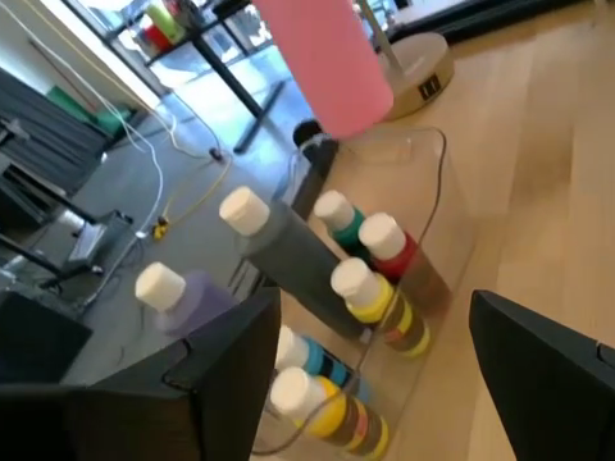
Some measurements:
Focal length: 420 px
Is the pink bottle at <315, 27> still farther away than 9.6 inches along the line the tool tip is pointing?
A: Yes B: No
B
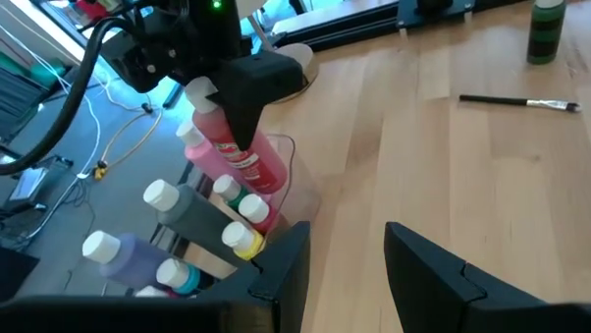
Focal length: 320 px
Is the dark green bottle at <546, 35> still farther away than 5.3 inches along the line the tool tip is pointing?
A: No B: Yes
B
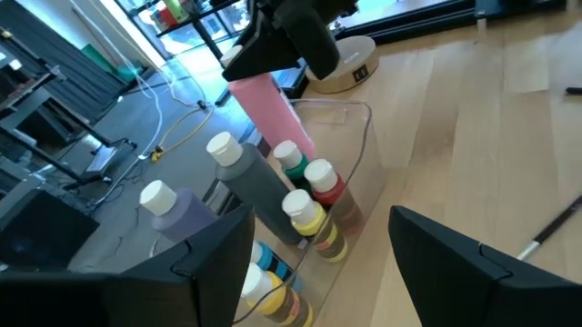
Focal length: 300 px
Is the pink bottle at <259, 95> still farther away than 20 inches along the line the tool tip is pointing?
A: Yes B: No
B
